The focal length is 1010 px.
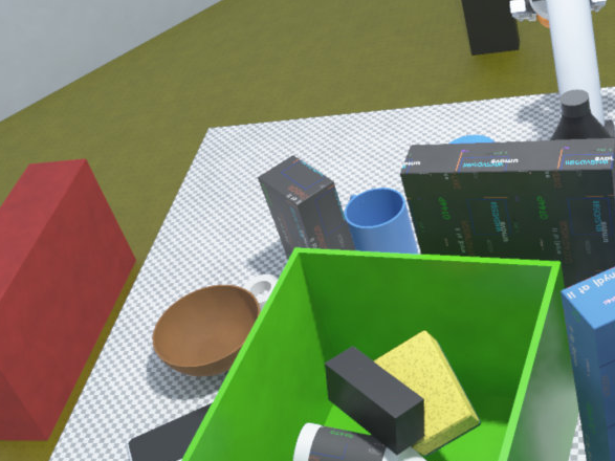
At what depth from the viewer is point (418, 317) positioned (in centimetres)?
114.5

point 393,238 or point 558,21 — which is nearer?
point 558,21

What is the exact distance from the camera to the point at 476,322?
1116 millimetres

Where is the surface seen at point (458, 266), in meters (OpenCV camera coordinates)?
(0.159, 0.038, 1.067)

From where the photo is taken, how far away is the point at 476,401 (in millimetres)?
1191

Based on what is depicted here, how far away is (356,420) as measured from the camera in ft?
3.367

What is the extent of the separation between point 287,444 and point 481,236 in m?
0.319

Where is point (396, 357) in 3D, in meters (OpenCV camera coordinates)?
(0.093, 0.133, 1.054)

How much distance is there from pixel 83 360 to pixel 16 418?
0.895 ft

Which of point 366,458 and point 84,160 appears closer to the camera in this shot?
point 366,458

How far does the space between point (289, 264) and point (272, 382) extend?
0.436ft

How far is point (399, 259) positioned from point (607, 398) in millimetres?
277

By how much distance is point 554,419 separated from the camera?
40.38 inches

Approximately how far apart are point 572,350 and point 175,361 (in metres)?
0.598

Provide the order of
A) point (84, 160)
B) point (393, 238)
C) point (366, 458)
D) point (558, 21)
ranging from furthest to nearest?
1. point (84, 160)
2. point (393, 238)
3. point (558, 21)
4. point (366, 458)

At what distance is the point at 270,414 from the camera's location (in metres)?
1.098

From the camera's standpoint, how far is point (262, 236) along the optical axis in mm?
1550

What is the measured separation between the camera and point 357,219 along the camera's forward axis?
56.22 inches

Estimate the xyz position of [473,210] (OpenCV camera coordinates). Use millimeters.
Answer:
(178, -22, 1086)

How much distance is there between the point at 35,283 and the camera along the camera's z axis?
2558 millimetres

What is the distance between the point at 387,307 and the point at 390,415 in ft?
0.683

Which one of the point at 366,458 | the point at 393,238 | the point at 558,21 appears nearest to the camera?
the point at 366,458
